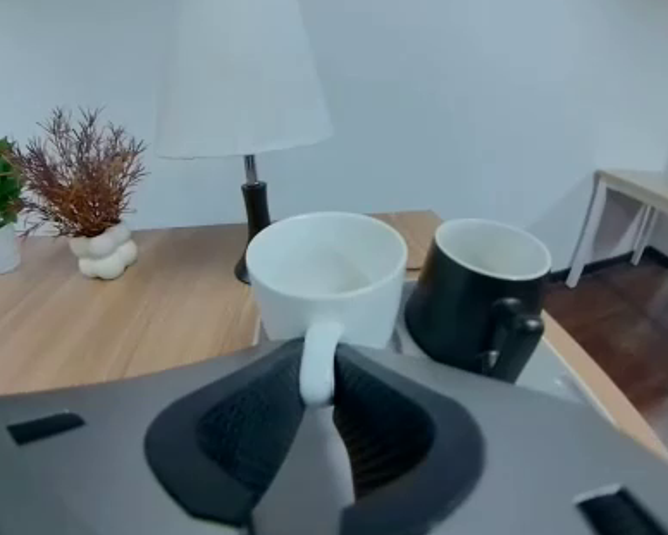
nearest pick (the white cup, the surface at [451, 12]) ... the white cup
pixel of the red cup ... not in this picture
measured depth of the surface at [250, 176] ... 31cm
